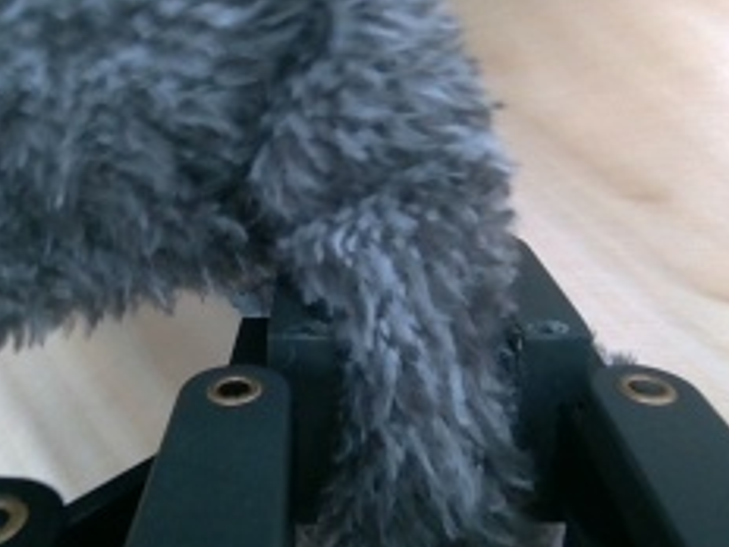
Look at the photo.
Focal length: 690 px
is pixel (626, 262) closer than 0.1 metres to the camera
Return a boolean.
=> false
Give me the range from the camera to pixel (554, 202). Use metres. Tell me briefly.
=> Pixel (554, 202) lies at roughly 0.162 metres from the camera.
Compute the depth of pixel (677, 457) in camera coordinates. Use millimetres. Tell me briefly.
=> Pixel (677, 457) is at a depth of 63 millimetres.
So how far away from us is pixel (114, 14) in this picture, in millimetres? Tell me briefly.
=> Pixel (114, 14) is at a depth of 81 millimetres.
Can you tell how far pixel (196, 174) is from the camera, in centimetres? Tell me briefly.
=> Pixel (196, 174) lies at roughly 8.9 centimetres from the camera.
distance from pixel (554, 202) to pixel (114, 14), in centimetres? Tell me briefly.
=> The Euclidean distance from pixel (554, 202) to pixel (114, 14) measures 11.1 centimetres.
